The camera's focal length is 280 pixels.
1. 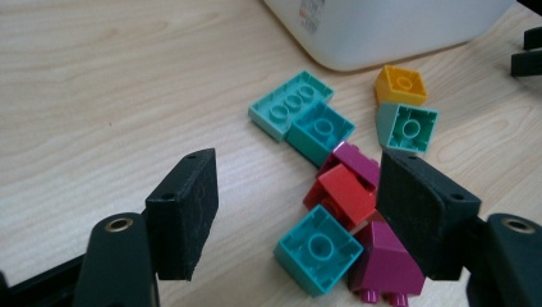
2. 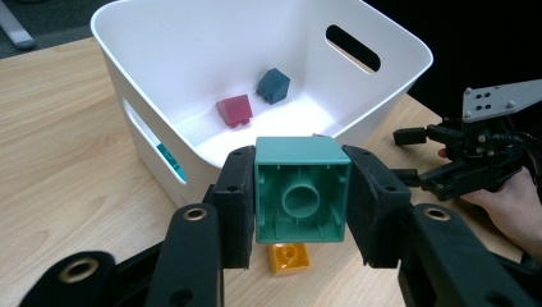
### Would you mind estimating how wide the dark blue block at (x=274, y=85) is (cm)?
4.0 centimeters.

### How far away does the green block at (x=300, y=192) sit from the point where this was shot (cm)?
10.3 centimeters.

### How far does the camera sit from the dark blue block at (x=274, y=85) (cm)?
36.9 centimeters.

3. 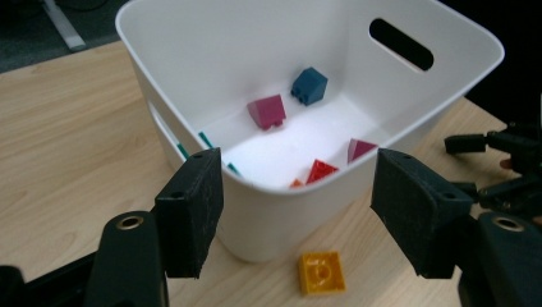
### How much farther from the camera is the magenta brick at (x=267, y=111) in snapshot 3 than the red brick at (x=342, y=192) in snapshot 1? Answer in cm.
16.1 centimeters.

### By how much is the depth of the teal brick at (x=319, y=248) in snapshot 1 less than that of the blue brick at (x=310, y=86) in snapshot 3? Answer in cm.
19.7 centimeters.

